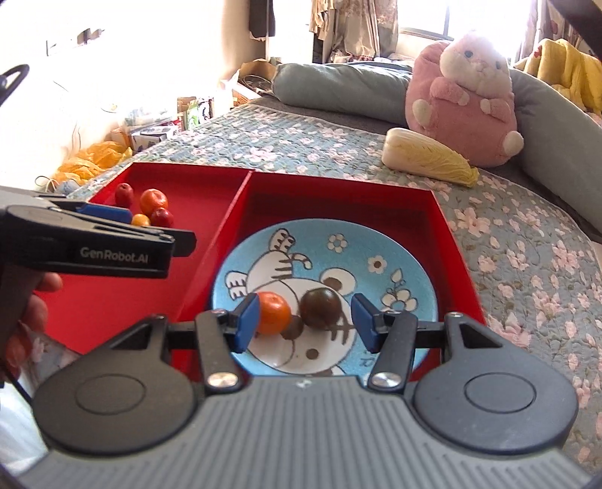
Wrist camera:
> Could you estimate how far the blue tiger plate near x=376, y=241 is from the camera, in cm?
30.6 cm
> What's the distance to the mandarin near x=275, y=312 from the camera position, in cm?
22.0 cm
> Tell me the depth offset from the point at x=156, y=245 to the point at x=357, y=264. (in cm)
16.7 cm
> Estimate depth: the dark tomato near x=322, y=307. (in cm)
22.7 cm
> Range to the point at x=462, y=20, in cm?
148.9 cm
> I need to know which is nearer the camera, the point at x=345, y=162 or the point at x=513, y=255.
the point at x=513, y=255
> Could you figure out which of the point at x=388, y=222 and the point at x=265, y=157 is farther away?
the point at x=265, y=157
